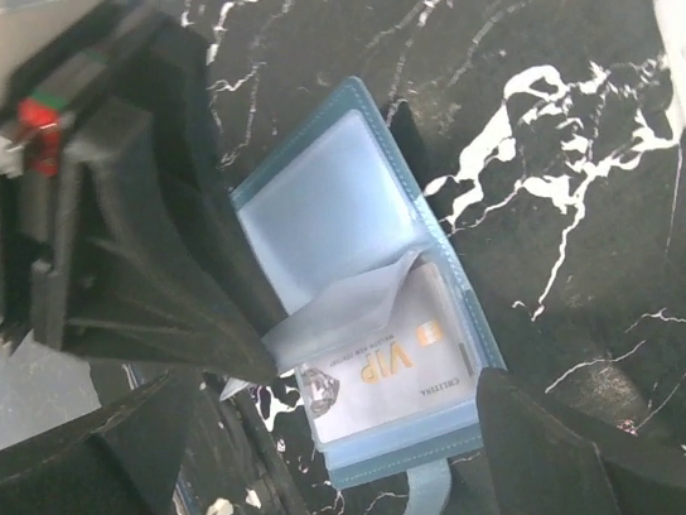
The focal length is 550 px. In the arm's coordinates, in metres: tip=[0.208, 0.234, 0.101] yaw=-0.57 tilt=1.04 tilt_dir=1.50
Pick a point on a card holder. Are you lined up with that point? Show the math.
Card holder: pixel (390, 423)
Going straight down, the gripper lands at: (459, 355)
Offset right in the image ≈ -0.031 m
Offset up in the image ≈ -0.031 m
Image right, in the arm's axes = (cos(yaw), sin(yaw)) = (cos(-0.57), sin(-0.57)) = (0.842, -0.540)
Image up, in the arm's axes = (-sin(yaw), cos(yaw)) = (0.540, 0.842)
Move = offset right × image right + offset up × image up = -0.031 × (0.842, -0.540) + (-0.031) × (0.540, 0.842) = (-0.043, -0.009) m
Goal = tip + move = (0.208, 0.234) + (-0.043, -0.009) = (0.165, 0.225) m
Distance to move = √((-0.043)² + (-0.009)²) = 0.044 m
Lined up (within 0.02 m)? 0.044 ≥ 0.02, so no
